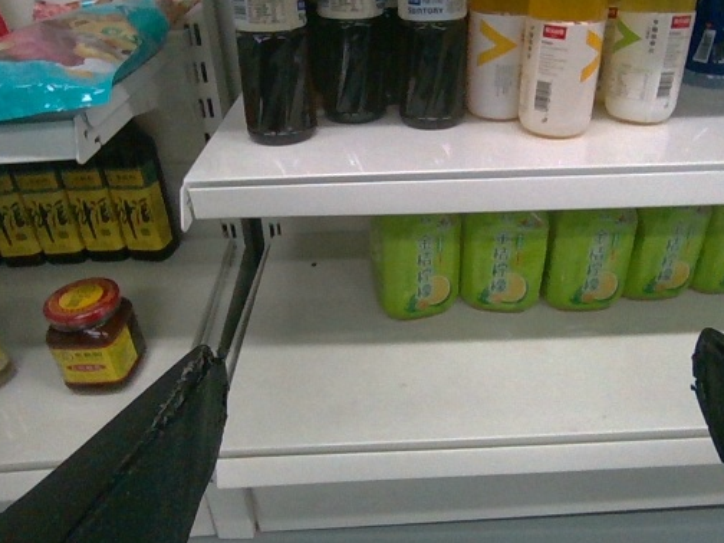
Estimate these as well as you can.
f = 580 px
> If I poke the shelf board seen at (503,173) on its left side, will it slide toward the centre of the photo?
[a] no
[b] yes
[a]
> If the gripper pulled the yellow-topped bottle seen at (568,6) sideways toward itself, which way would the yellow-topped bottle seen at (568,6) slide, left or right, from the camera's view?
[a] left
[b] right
[a]
